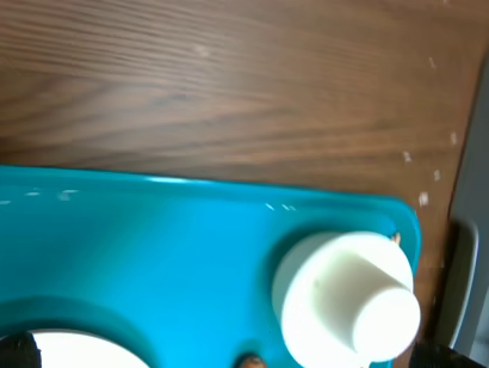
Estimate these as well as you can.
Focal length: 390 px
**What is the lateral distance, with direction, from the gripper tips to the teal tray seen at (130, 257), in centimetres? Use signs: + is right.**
-7

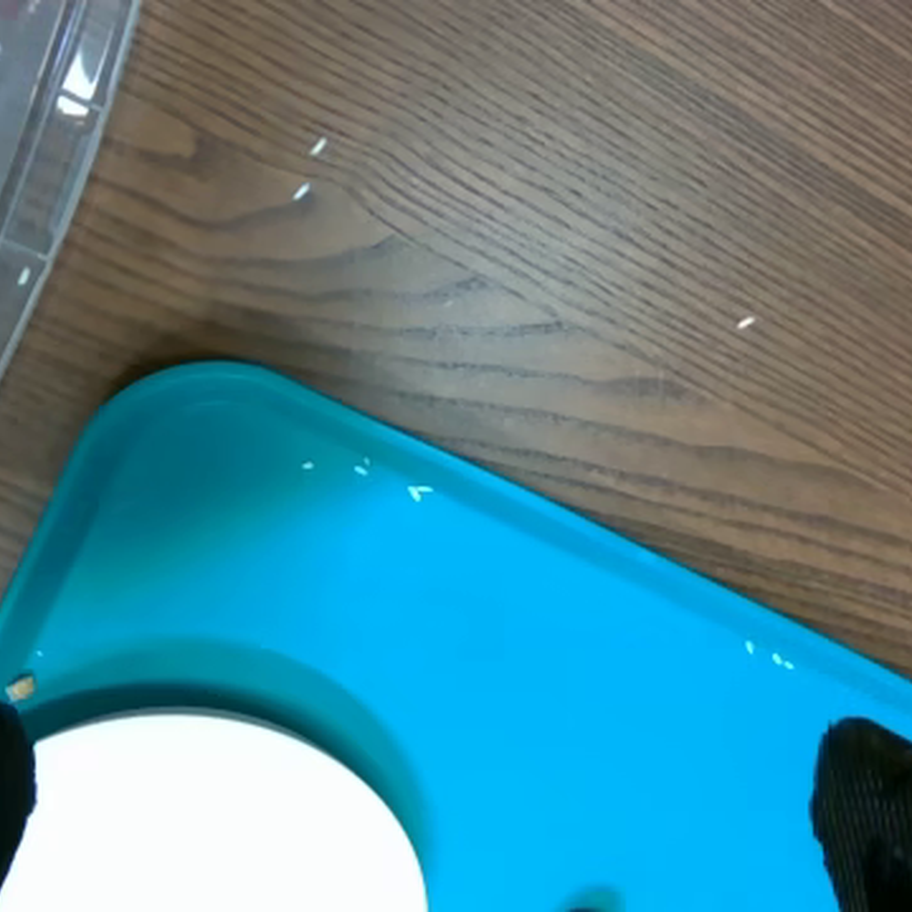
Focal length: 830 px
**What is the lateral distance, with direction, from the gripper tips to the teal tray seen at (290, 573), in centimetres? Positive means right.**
-5

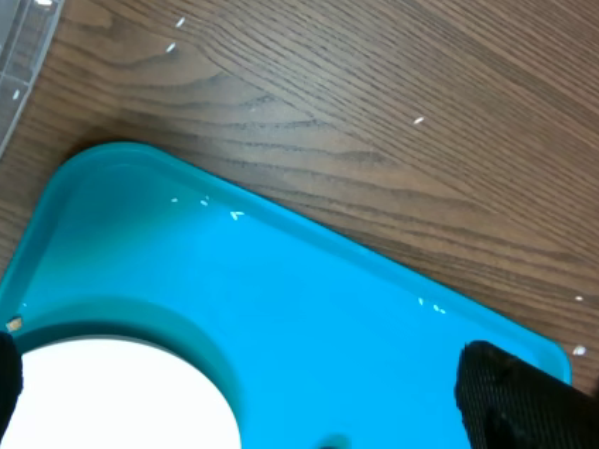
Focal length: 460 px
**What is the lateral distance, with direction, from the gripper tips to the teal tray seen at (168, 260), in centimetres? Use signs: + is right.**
-4

